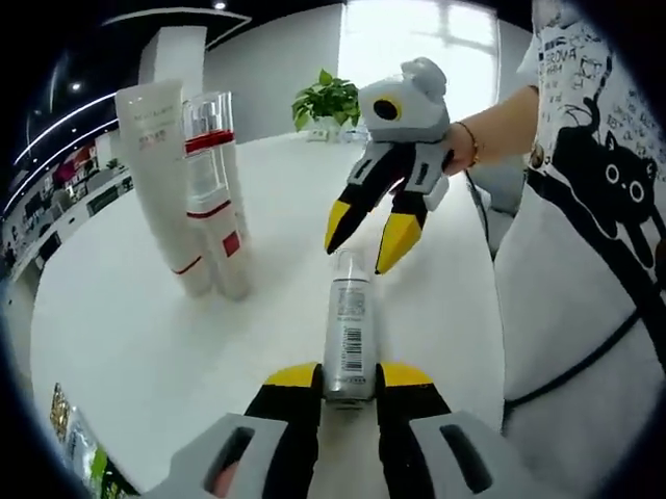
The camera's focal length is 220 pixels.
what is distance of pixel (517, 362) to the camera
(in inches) 4.2 inches
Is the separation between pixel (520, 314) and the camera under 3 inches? no
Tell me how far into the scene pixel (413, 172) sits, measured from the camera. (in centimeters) 16.7 centimeters
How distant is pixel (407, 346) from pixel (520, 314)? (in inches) 3.7 inches
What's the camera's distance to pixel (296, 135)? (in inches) 44.5 inches
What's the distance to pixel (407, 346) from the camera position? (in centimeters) 14.3 centimeters
